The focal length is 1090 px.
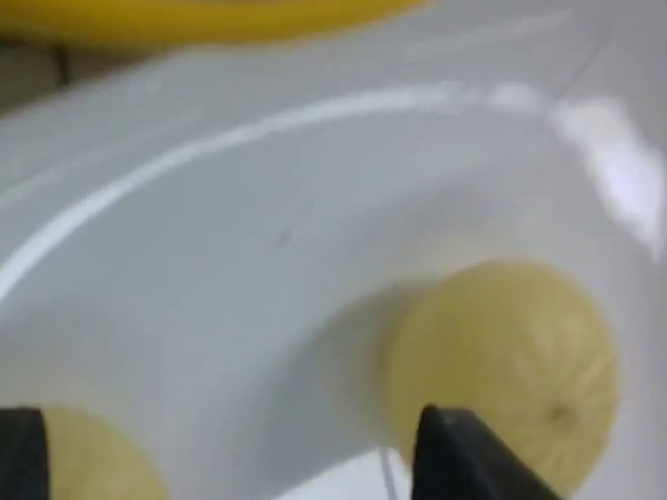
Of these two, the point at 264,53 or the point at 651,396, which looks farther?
the point at 651,396

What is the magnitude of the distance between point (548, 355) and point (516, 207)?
0.049 metres

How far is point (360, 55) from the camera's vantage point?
23.3 centimetres

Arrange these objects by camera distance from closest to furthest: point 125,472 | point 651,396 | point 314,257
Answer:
point 125,472
point 314,257
point 651,396

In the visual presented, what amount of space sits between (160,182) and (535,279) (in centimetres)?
8.4

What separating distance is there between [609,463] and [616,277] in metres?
0.051

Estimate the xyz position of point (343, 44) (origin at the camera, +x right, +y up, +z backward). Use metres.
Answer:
(0.002, 0.043, -0.229)

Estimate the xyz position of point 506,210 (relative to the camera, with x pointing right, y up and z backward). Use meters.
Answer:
(0.041, 0.010, -0.269)

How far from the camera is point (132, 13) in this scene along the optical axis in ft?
0.485

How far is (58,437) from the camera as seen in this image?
0.207 m

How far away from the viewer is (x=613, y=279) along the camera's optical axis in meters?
0.298

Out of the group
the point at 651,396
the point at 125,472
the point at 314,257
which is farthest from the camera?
the point at 651,396

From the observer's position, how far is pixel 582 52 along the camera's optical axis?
26.3 cm

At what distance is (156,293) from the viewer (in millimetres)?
227

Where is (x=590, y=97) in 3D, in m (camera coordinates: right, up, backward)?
(0.062, 0.037, -0.277)

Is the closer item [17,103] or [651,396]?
[17,103]

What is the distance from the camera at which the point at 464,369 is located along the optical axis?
0.758ft

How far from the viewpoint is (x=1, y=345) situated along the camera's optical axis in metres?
0.212

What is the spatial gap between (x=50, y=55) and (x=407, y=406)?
10.6cm

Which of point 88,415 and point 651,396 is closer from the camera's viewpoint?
point 88,415

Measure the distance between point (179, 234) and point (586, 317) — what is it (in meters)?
0.088

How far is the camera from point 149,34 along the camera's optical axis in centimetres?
15.1
